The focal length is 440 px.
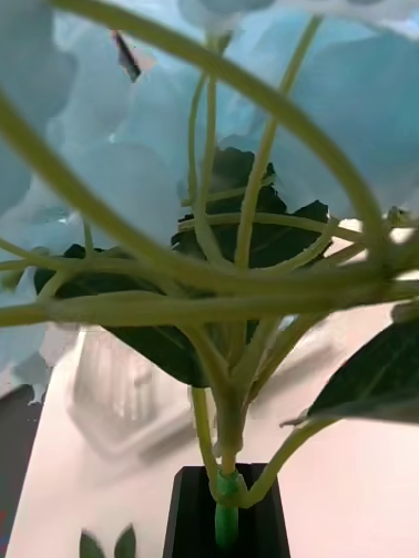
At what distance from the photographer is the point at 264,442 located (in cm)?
50.9

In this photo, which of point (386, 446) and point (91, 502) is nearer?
point (386, 446)

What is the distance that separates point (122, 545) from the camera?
19.23 inches

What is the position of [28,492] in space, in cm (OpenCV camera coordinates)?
(-27.2, 32.0, 66.6)

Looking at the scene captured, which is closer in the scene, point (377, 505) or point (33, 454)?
point (377, 505)

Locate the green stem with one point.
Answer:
[226, 520]

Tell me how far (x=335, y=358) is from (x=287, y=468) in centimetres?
15.3

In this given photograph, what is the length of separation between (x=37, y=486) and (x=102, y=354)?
214mm

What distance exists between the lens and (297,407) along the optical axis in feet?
1.713

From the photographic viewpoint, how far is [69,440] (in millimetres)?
718

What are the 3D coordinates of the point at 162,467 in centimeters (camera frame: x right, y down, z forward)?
(-6.0, 23.9, 56.1)

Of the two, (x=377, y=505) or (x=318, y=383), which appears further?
(x=318, y=383)

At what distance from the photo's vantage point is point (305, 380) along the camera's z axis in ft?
1.805

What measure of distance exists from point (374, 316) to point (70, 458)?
49.6 centimetres

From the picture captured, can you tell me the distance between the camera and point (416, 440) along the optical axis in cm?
41.5

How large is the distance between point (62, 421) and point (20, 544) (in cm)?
21.2

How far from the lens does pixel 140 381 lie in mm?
722

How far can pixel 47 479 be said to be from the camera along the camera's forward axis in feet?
2.186
